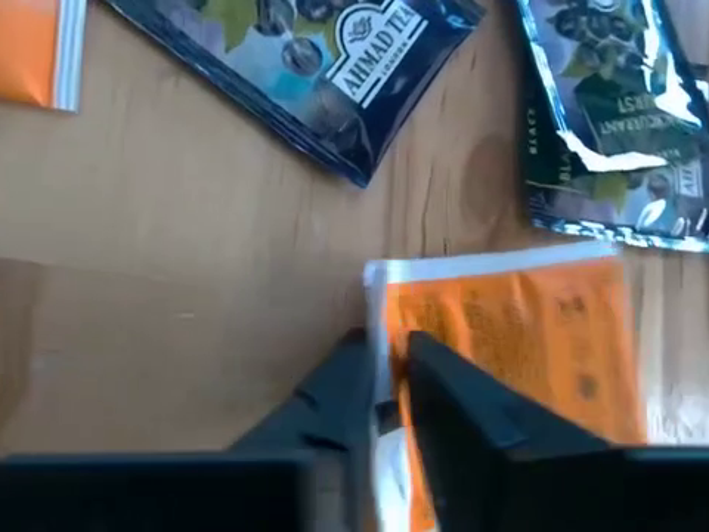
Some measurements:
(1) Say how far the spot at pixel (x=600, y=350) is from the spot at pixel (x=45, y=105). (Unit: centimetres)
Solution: About 12.1 cm apart.
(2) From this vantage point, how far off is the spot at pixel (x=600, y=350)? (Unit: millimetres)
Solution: Estimated at 112 mm.
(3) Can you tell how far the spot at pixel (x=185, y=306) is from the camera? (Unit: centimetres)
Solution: The spot at pixel (x=185, y=306) sits about 8.3 cm away.
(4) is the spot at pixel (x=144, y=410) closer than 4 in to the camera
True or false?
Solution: true
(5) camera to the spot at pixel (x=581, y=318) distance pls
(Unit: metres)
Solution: The spot at pixel (x=581, y=318) sits about 0.110 m away.
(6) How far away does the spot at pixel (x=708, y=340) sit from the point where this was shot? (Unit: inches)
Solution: Looks like 5.4 in.
